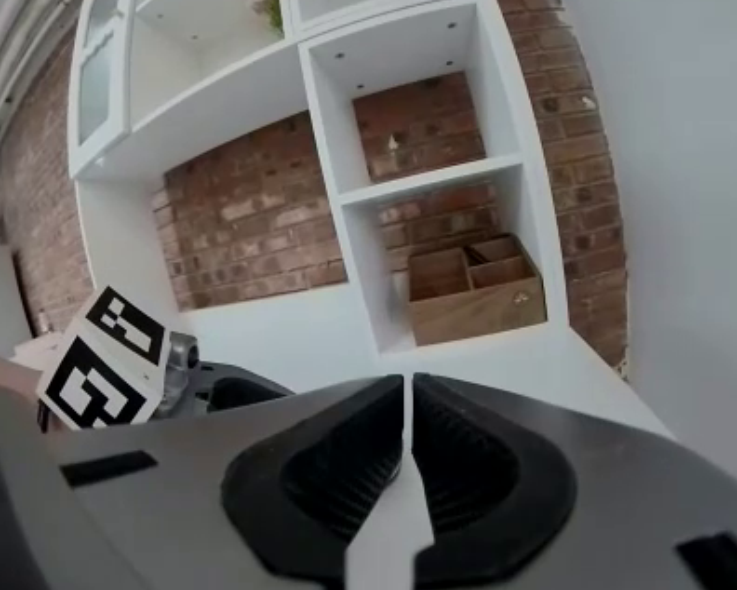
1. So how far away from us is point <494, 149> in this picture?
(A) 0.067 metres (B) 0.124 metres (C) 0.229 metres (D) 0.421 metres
(D)
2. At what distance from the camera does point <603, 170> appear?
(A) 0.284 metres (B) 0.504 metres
(B)
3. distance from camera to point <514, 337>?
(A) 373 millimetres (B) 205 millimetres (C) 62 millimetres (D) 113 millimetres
(A)
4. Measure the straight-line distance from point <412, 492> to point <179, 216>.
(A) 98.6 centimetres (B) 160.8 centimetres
(A)
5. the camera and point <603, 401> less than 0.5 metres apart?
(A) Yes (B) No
(A)
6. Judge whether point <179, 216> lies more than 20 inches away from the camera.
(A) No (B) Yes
(B)
